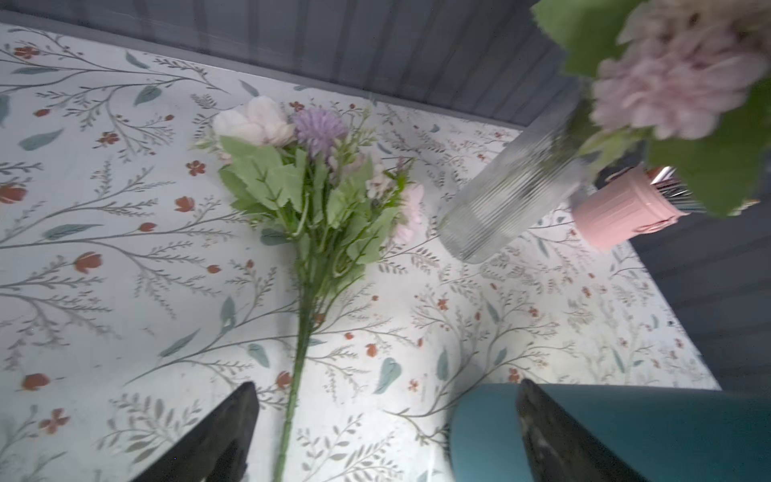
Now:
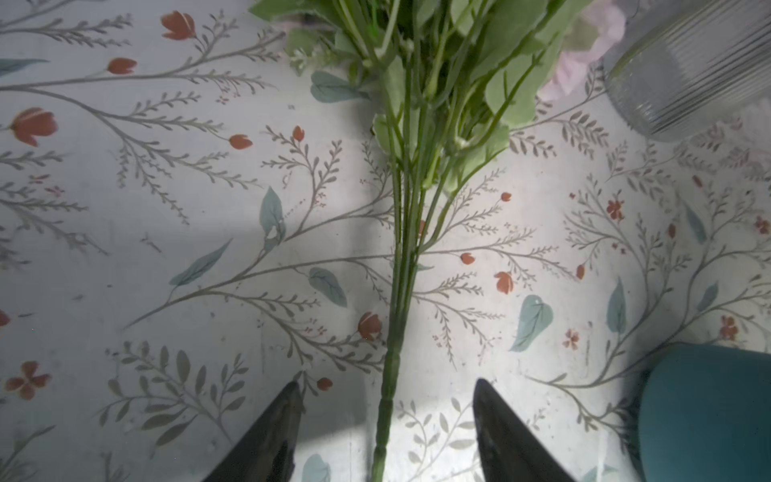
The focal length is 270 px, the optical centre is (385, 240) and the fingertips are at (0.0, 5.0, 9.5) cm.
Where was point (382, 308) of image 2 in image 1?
[292, 367]
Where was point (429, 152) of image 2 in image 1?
[319, 279]
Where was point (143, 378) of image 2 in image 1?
[131, 417]
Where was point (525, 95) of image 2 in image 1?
[371, 250]
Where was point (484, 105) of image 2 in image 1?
[348, 256]
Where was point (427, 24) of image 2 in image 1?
[319, 223]
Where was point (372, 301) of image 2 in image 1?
[286, 364]
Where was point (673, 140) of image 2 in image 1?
[478, 263]
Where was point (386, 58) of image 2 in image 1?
[299, 236]
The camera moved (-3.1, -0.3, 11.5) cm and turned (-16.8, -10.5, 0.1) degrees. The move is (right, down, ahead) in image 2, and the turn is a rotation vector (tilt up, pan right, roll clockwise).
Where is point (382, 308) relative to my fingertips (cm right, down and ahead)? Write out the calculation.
In image 1: (292, 367)
Lens distortion: small, but non-square pixels can throw off triangulation
Depth ≈ 13.1 cm
Right of the camera ≈ -0.1 cm
Down from the camera ≈ 3.1 cm
Offset = (right, down, depth) - fingertips = (-0.1, 3.1, 13.1) - (0.0, 5.0, 9.5) = (-0.1, -1.9, 3.6) cm
Between the fingers? no
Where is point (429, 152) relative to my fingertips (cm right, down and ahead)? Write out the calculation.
In image 1: (319, 279)
Lens distortion: small
Corrected for the turn = (319, 279) rotated by (16.8, 10.5, -0.1) degrees = (370, 199)
Disparity in x = 370 - 429 = -59 px
Pixels from centre = 370 - 385 = -15 px
Depth = (focal length × move right - pixels from centre × move ahead) / disparity = (270 × (-3.1) - (-15) × 11.5) / (-59) = (-837 - (-172.5)) / (-59) = -664.5 / (-59) = 11.3 cm
Right of the camera ≈ 1.9 cm
Down from the camera ≈ -3.4 cm
Offset = (right, down, depth) - fingertips = (1.9, -3.4, 11.3) - (0.0, 5.0, 9.5) = (1.9, -8.4, 1.8) cm
Between the fingers? no
